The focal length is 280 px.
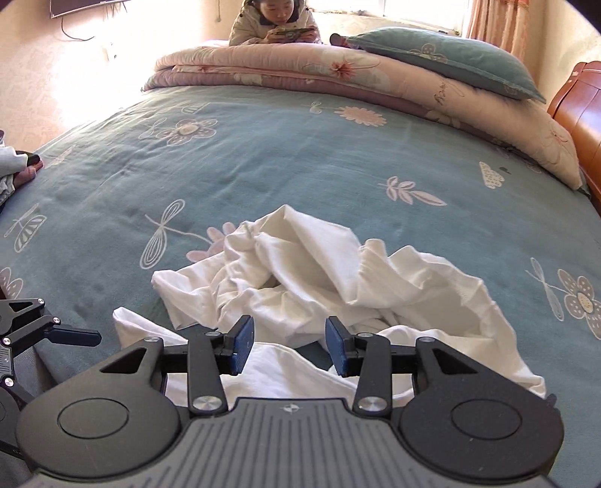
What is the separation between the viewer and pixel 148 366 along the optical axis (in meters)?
0.069

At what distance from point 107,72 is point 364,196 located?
1.827m

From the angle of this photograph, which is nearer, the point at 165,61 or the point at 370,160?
the point at 370,160

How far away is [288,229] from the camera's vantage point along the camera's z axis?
29.4 cm

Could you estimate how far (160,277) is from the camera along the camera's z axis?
0.939ft

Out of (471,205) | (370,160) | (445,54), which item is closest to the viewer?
(471,205)

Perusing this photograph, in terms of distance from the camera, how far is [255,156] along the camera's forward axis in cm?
51.5

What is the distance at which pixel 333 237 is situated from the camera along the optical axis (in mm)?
271

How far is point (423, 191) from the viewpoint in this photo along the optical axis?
17.80 inches

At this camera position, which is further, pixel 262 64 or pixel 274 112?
pixel 262 64

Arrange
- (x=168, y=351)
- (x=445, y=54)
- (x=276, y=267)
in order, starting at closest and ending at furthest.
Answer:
(x=168, y=351) → (x=276, y=267) → (x=445, y=54)

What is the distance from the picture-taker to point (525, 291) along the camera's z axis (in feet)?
0.995

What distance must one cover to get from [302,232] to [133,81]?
6.209 feet

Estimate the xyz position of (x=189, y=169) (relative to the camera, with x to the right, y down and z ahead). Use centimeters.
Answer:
(-18.8, -16.7, 48.5)

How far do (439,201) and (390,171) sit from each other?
112 mm

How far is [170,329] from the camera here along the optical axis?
278 millimetres

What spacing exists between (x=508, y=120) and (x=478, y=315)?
79.3cm

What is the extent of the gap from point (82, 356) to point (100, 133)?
77.1cm

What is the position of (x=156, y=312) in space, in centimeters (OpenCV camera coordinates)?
(-15.4, 6.2, 29.2)

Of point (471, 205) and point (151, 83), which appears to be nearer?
point (471, 205)

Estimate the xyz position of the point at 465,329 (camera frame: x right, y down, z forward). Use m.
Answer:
(0.150, 0.061, 0.202)

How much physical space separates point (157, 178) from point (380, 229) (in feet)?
1.318

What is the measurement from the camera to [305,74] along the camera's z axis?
826 millimetres
